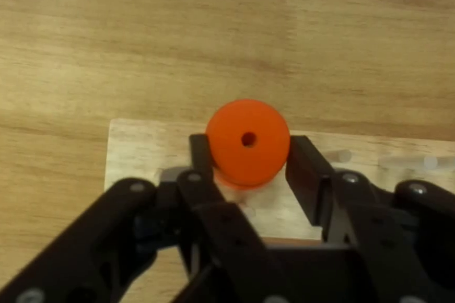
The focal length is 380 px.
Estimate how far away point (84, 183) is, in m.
0.20
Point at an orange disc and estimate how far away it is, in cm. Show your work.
Location: (247, 128)
Edges: (240, 99), (259, 186)
Size in the image = sqrt((259 - 240)**2 + (186 - 99)**2) = 89 px
Real size ~ 3.7 cm
Depth = focal length * real size / size in the image = 380 * 3.7 / 89 = 15.8 cm
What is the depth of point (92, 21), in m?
0.21
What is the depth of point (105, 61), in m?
0.21
